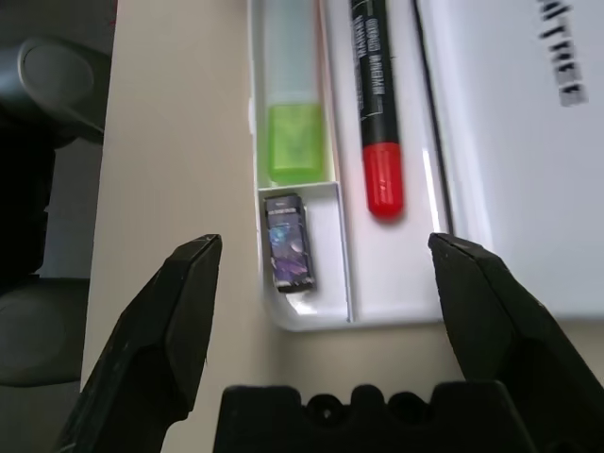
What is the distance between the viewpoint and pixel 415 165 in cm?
17.0

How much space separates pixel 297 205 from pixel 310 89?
6.0 cm

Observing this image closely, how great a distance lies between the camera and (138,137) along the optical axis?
18.8 centimetres

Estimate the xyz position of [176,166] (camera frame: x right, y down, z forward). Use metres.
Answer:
(-0.059, -0.030, 0.183)

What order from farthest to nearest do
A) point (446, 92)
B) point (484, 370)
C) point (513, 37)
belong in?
point (446, 92)
point (513, 37)
point (484, 370)

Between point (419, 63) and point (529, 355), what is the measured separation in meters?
0.15

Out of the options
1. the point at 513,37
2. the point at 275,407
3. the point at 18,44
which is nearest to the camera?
the point at 275,407

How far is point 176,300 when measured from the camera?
0.09m

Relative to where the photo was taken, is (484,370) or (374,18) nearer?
(484,370)

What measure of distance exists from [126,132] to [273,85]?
7.8cm

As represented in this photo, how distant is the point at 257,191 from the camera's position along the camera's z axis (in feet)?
0.56

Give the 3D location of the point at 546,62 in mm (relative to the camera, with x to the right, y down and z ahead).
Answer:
(90, -59, 134)

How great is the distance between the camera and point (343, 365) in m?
0.16

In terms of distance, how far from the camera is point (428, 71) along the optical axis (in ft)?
0.58

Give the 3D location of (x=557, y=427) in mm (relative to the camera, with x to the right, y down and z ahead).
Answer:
(49, 38, 70)

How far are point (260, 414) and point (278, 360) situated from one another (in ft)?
0.34

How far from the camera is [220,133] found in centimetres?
18.5

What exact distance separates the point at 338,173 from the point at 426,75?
0.07 m

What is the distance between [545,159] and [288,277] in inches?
4.19

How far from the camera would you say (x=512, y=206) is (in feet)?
0.47

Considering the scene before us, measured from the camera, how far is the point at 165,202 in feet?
0.59

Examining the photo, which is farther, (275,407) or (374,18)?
(374,18)
